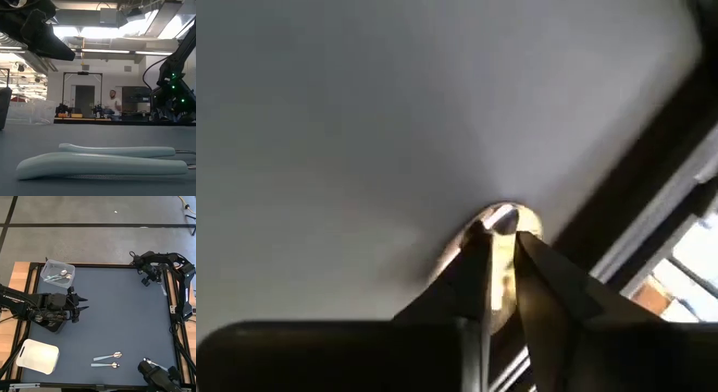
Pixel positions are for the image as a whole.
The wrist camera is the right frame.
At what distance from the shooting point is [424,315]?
0.062 m

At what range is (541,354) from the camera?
0.268 ft

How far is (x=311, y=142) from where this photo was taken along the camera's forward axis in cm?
6.0

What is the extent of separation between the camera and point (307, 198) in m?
0.066

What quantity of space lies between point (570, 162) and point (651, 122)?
0.118 ft

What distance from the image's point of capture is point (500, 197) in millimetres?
96

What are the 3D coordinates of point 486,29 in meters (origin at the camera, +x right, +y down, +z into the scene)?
(0.006, -0.031, 0.065)

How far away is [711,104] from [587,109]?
0.185 ft

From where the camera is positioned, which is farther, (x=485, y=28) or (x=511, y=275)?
(x=511, y=275)

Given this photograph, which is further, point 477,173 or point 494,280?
point 494,280

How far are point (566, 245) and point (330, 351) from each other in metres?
0.111

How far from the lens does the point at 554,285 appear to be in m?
0.072

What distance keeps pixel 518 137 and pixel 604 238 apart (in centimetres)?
6.5

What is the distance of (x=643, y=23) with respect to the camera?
0.086 m

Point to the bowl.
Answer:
(495, 256)

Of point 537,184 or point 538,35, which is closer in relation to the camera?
point 538,35

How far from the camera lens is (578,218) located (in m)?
0.126

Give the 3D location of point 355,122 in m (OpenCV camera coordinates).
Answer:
(-0.018, -0.013, 0.062)
